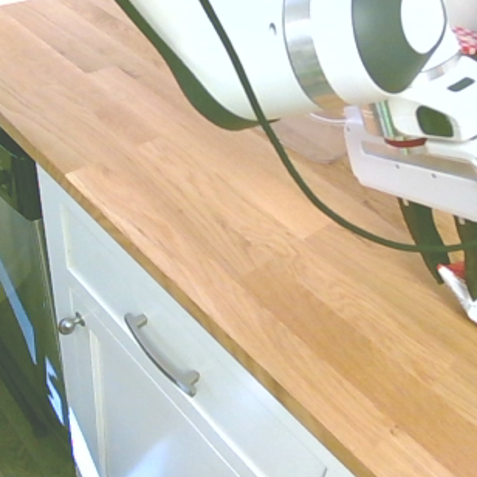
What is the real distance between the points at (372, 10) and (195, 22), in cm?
11.8
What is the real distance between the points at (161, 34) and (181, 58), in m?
0.022
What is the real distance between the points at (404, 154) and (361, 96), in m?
0.151
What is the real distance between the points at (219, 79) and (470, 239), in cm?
24.8
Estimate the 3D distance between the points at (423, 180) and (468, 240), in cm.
6.1
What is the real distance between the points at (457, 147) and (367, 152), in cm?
13.4
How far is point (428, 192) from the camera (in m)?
0.498
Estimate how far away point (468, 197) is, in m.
0.454
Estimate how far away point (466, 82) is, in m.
0.430
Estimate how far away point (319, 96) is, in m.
0.381
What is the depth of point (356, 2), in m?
0.339
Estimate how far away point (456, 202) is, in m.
0.470
